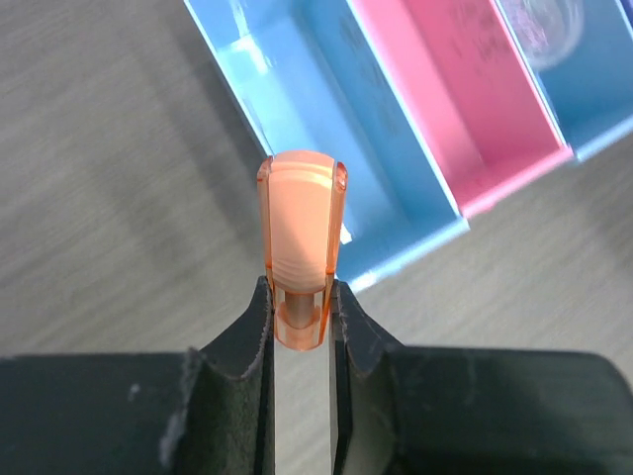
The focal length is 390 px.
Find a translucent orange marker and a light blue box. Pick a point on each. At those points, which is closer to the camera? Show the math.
Translucent orange marker: pixel (302, 185), depth: about 11.5 cm
Light blue box: pixel (298, 63), depth: about 25.9 cm
Comparison: 11.5 < 25.9
Closer: translucent orange marker
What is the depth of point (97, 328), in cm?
24.2
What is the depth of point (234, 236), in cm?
25.6
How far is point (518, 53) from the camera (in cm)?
20.9
